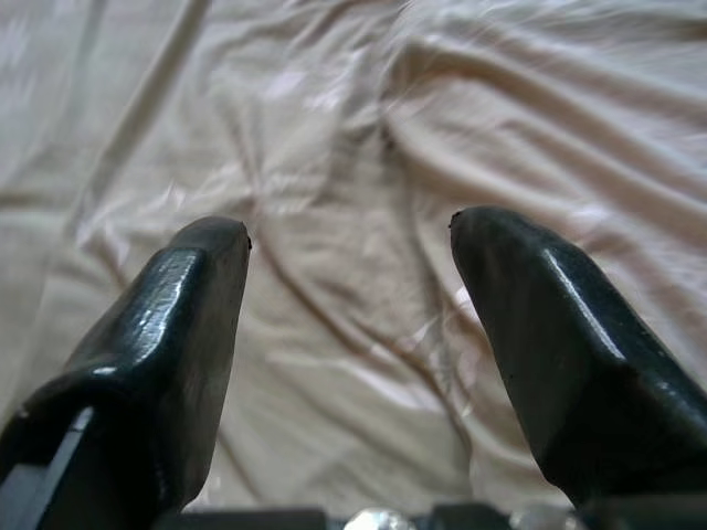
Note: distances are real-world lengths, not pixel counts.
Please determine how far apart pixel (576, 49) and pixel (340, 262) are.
approx 239 mm

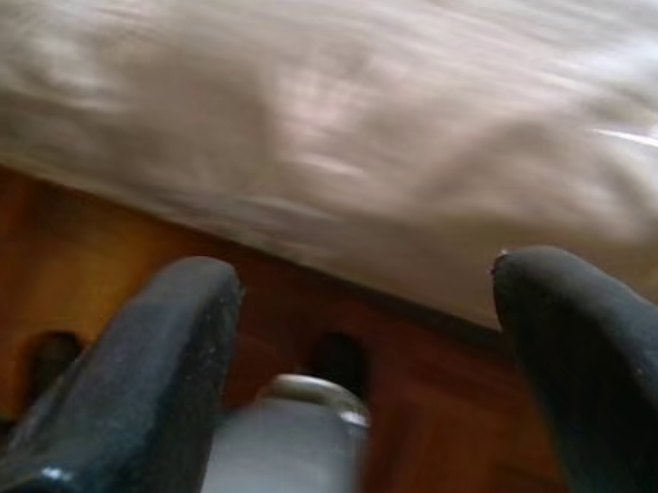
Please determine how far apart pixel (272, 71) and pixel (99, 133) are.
approx 113 mm

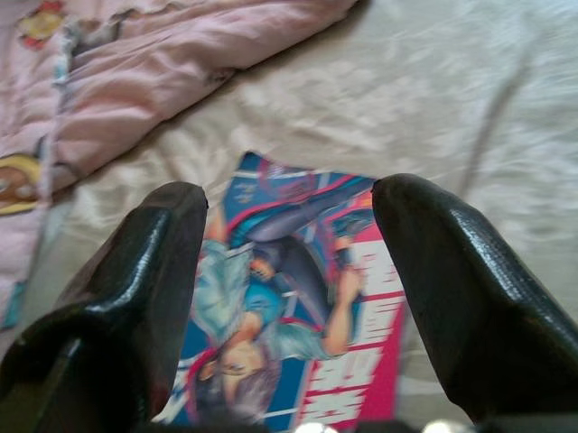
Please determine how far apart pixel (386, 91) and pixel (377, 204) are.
approx 311 mm

